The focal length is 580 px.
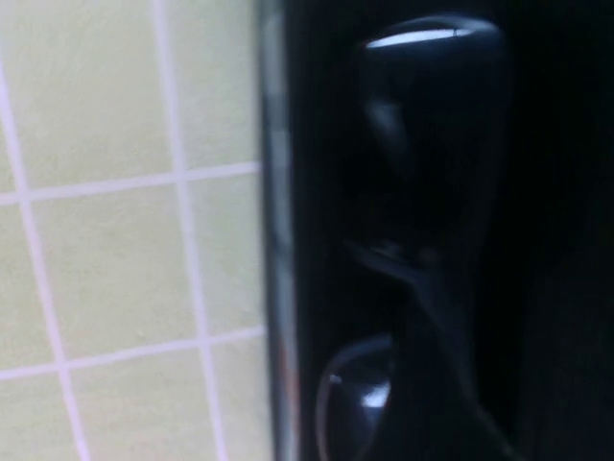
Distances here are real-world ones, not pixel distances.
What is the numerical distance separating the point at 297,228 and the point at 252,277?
0.066 feet

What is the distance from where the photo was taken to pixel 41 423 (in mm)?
166

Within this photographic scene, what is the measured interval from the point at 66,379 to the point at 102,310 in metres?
0.023

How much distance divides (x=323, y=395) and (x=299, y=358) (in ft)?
0.042

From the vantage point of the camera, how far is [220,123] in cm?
15.0

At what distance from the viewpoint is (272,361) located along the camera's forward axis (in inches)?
6.78

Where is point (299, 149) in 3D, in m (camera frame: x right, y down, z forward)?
(-0.001, -0.024, 0.150)

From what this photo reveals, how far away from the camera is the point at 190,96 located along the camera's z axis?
0.147 metres

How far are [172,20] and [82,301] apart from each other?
76 millimetres

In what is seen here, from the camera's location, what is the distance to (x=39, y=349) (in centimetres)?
16.0

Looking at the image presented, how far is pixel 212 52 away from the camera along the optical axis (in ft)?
0.475

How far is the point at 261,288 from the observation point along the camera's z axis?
165 mm

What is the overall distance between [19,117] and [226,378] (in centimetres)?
8.9

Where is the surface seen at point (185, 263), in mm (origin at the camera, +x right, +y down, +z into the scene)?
(-33, 6, 159)

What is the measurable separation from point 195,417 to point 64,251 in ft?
0.201

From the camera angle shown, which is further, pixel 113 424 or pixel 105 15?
pixel 113 424

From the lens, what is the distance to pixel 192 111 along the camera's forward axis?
148 millimetres

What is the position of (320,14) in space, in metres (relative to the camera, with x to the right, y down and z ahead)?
(0.004, -0.055, 0.141)

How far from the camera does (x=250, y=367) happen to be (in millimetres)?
172
